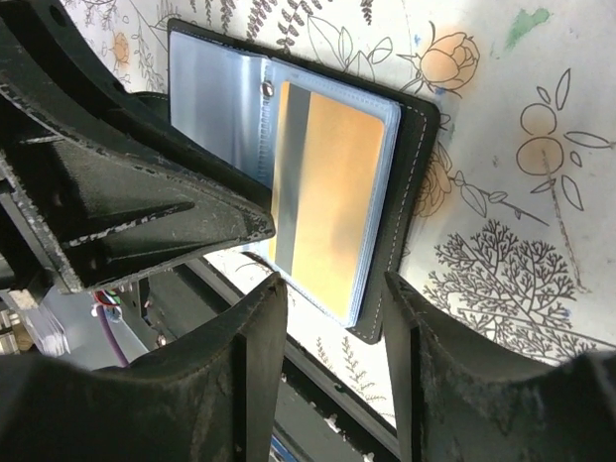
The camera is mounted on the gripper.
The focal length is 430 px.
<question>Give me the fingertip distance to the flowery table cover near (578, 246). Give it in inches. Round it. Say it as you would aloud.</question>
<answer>Three inches.</answer>
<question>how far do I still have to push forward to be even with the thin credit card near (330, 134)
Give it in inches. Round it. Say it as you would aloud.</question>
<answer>Two inches.</answer>
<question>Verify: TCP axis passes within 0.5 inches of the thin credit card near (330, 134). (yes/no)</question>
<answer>No.</answer>
